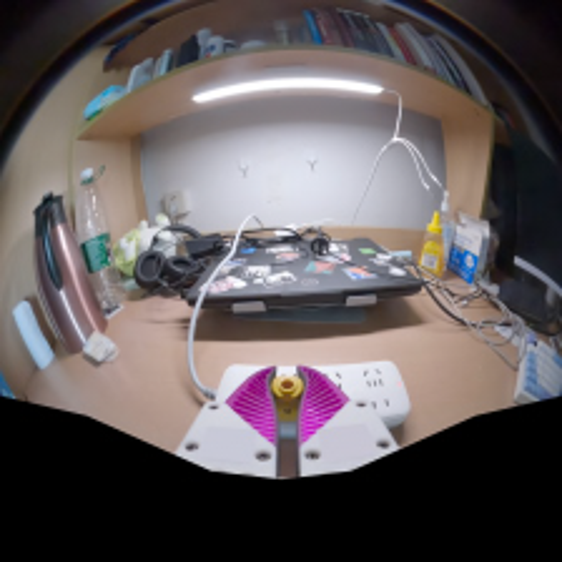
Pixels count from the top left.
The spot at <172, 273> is 5.0 centimeters above the table.
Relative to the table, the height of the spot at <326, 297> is 5.1 centimeters.
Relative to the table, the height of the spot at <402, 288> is 5.4 centimeters.
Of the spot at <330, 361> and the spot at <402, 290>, the spot at <330, 361> is lower.
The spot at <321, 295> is 5.5 centimeters above the table.
